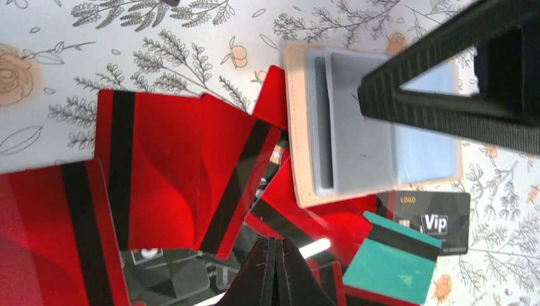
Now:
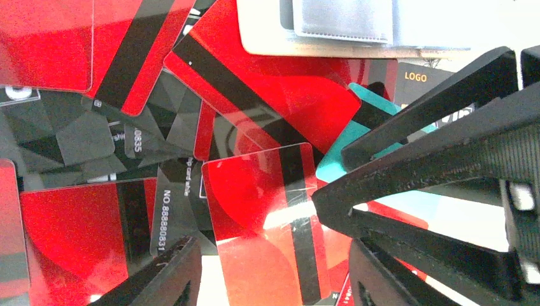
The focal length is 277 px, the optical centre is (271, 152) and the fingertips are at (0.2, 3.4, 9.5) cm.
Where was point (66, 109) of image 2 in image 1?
[179, 260]
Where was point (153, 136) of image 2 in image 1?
[235, 270]
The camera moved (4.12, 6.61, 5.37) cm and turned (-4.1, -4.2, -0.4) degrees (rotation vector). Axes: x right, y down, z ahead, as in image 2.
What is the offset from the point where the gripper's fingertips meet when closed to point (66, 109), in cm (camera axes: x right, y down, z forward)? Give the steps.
In image 1: (179, 260)
Lens distortion: small
With the camera's turn undone = (179, 260) rotated by (4.1, 4.2, 0.4) degrees = (202, 235)
Shift in x = 202 - 66 = 136 px
Pixels from centre = 202 - 271 = -69 px
Depth = (focal length * move right - pixels from centre * move ahead) / shift = (277 * 4.12 - (-69) * 5.37) / 136 = (1141.24 - (-370.53)) / 136 = 1511.77 / 136 = 11.1 cm
Right of the camera = (x - centre x) * depth / focal length = (66 - 271) * 11.1 / 277 = -8.2 cm
Down from the camera = (y - centre y) * depth / focal length = (109 - 152) * 11.1 / 277 = -1.7 cm
From the fingertips = (right, down, depth) - fingertips = (-8.2, -1.7, 11.1) - (0.2, 3.4, 9.5) = (-8.4, -5.1, 1.6) cm
Is that point where the fingertips would close? no
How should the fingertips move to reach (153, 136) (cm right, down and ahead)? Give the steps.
In image 1: (235, 270)
Lens distortion: small
With the camera's turn undone = (235, 270) rotated by (4.1, 4.2, 0.4) degrees = (255, 246)
Shift in y = 246 - 136 = 110 px
Pixels from centre = 246 - 152 = 94 px
Depth = (focal length * move down - pixels from centre * move ahead) / shift = (277 * 6.61 - 94 * 5.37) / 110 = (1830.97 - 504.78) / 110 = 1326.19 / 110 = 12.1 cm
Right of the camera = (x - centre x) * depth / focal length = (153 - 271) * 12.1 / 277 = -5.2 cm
Down from the camera = (y - centre y) * depth / focal length = (136 - 152) * 12.1 / 277 = -0.7 cm
From the fingertips = (right, down, depth) - fingertips = (-5.2, -0.7, 12.1) - (0.2, 3.4, 9.5) = (-5.4, -4.1, 2.6) cm
Is that point where the fingertips would close? no
